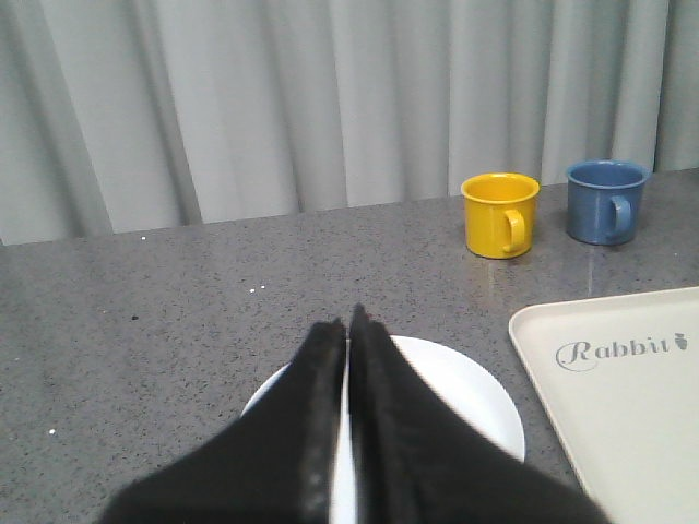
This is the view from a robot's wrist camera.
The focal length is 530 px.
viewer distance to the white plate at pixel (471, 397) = 38 centimetres.
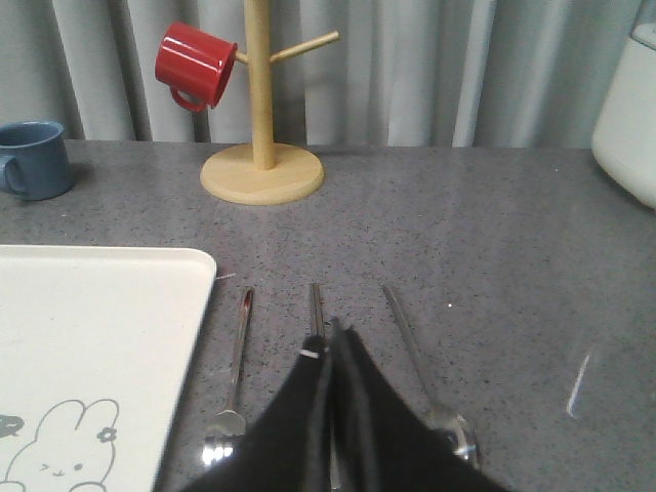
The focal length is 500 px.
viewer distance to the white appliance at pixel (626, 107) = 55 centimetres.
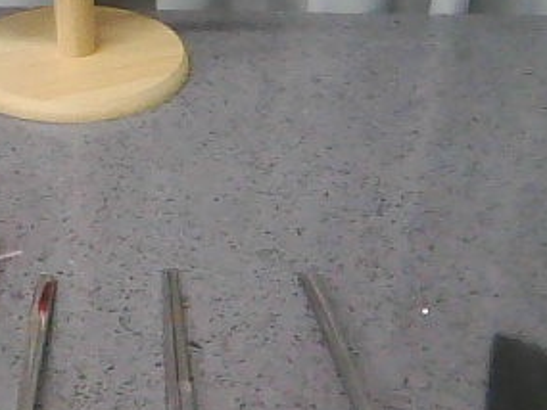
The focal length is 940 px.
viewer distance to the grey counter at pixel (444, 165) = 54 centimetres.
